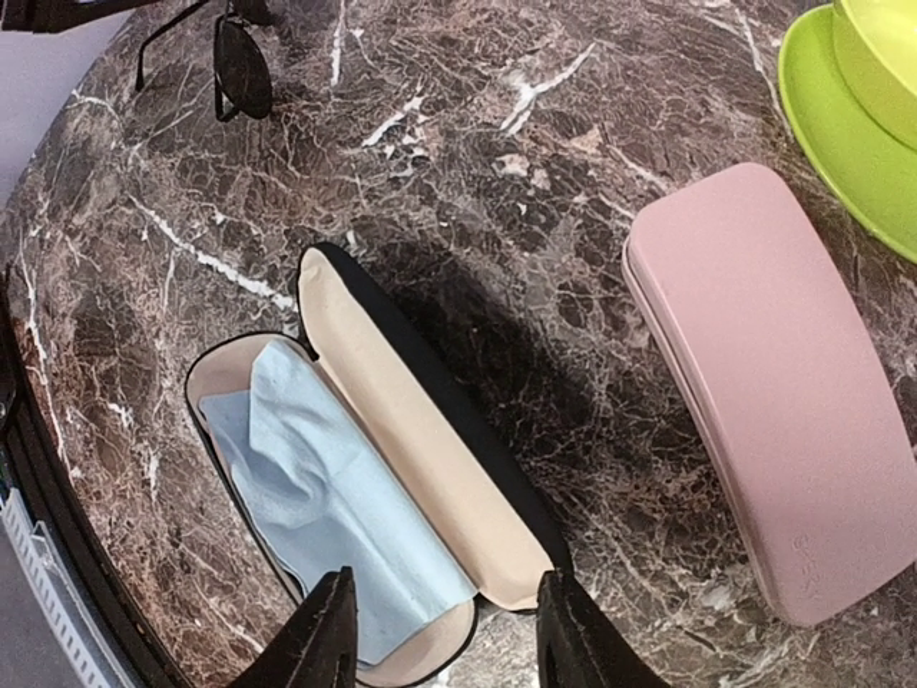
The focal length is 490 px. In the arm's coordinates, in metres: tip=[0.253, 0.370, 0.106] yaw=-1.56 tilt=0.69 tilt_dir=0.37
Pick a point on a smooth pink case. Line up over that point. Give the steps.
Smooth pink case: pixel (734, 280)
Spot straight below the gripper: (499, 537)
Offset right in the picture ≈ 0.084 m
Offset up in the picture ≈ 0.081 m
Picture right, in the arm's axes = (cos(yaw), sin(yaw)) = (cos(-1.56), sin(-1.56)) = (0.011, -1.000)
Picture up, in the arm's axes = (-sin(yaw), cos(yaw)) = (1.000, 0.011)
Move = offset right · picture right + offset up · picture up = 0.084 · (0.011, -1.000) + 0.081 · (1.000, 0.011) = (0.082, -0.083) m
New position = tip + move = (0.253, 0.370) + (0.082, -0.083) = (0.335, 0.287) m
Length of the move = √(0.082² + (-0.083)²) = 0.117 m
Lined up to begin with (within 0.02 m)? 0.117 ≥ 0.02, so no
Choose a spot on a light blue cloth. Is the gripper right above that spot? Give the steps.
Light blue cloth: pixel (325, 502)
Spot straight below the gripper: (499, 537)
Offset right in the picture ≈ -0.071 m
Offset up in the picture ≈ 0.007 m
Picture right, in the arm's axes = (cos(yaw), sin(yaw)) = (cos(-1.56), sin(-1.56)) = (0.011, -1.000)
Picture up, in the arm's axes = (-sin(yaw), cos(yaw)) = (1.000, 0.011)
Move = offset right · picture right + offset up · picture up = -0.071 · (0.011, -1.000) + 0.007 · (1.000, 0.011) = (0.006, 0.071) m
New position = tip + move = (0.253, 0.370) + (0.006, 0.071) = (0.259, 0.441) m
Length of the move = √(0.006² + 0.071²) = 0.071 m
Lined up (within 0.02 m)? 0.071 ≥ 0.02, so no
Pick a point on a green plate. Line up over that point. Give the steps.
Green plate: pixel (841, 139)
Spot straight below the gripper: (499, 537)
Offset right in the picture ≈ 0.162 m
Offset up in the picture ≈ 0.152 m
Picture right, in the arm's axes = (cos(yaw), sin(yaw)) = (cos(-1.56), sin(-1.56)) = (0.011, -1.000)
Picture up, in the arm's axes = (-sin(yaw), cos(yaw)) = (1.000, 0.011)
Move = offset right · picture right + offset up · picture up = 0.162 · (0.011, -1.000) + 0.152 · (1.000, 0.011) = (0.154, -0.160) m
New position = tip + move = (0.253, 0.370) + (0.154, -0.160) = (0.407, 0.210) m
Length of the move = √(0.154² + (-0.160)²) = 0.222 m
Lined up to begin with (within 0.02 m)? 0.222 ≥ 0.02, so no
